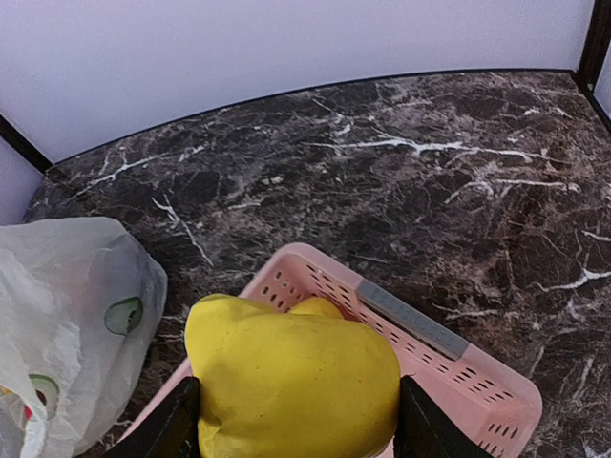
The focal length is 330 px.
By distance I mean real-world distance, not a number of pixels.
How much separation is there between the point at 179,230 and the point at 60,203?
1.180 ft

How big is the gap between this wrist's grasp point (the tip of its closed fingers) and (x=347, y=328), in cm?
2.6

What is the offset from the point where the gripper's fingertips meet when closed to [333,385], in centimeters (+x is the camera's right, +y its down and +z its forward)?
(0.9, -1.1, -1.5)

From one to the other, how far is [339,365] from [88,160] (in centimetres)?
69.1

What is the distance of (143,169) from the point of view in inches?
19.16

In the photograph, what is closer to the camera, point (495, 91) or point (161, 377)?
point (161, 377)

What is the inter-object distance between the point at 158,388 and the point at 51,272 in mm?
163

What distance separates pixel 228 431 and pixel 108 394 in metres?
0.244

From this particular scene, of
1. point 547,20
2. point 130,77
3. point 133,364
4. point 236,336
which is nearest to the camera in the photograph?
point 236,336

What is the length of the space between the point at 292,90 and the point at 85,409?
0.499 m

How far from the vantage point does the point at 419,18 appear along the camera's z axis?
1.194ft

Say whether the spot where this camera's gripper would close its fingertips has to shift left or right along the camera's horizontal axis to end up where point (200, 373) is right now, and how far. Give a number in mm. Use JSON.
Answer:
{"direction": "left", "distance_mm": 30}

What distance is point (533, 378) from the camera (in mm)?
202

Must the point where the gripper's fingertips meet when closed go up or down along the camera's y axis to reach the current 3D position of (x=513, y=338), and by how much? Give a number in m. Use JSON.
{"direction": "down", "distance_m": 0.040}

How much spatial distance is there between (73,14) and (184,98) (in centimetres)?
25.4

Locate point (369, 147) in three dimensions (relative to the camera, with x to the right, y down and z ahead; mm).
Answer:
(86, -97, 371)

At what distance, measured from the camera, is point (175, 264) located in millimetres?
368

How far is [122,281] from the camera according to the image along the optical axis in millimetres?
281

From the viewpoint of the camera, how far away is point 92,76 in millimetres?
468

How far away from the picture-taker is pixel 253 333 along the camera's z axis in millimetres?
94

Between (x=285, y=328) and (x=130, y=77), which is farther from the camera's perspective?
(x=130, y=77)

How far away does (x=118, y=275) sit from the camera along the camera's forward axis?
0.918 ft

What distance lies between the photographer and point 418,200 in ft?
1.043

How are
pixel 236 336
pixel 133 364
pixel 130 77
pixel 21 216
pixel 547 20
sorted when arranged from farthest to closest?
1. pixel 21 216
2. pixel 130 77
3. pixel 547 20
4. pixel 133 364
5. pixel 236 336

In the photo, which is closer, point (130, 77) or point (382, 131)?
point (382, 131)

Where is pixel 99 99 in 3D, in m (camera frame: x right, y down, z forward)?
(-0.378, -0.249, 0.515)

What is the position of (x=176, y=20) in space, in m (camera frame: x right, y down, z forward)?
(-0.177, -0.306, 0.390)
